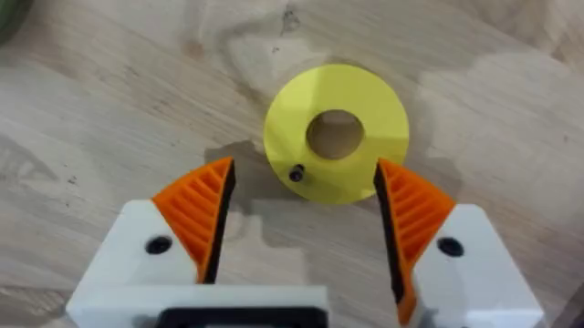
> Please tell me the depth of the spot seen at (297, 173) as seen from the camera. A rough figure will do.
about 8 inches
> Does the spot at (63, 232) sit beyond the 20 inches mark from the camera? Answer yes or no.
no
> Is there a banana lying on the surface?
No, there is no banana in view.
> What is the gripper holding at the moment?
The gripper isn't holding anything; its fingers are open.
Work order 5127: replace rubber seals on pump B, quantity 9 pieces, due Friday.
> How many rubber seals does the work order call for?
The work order calls for 9 pieces.
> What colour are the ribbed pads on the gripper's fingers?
Orange and black
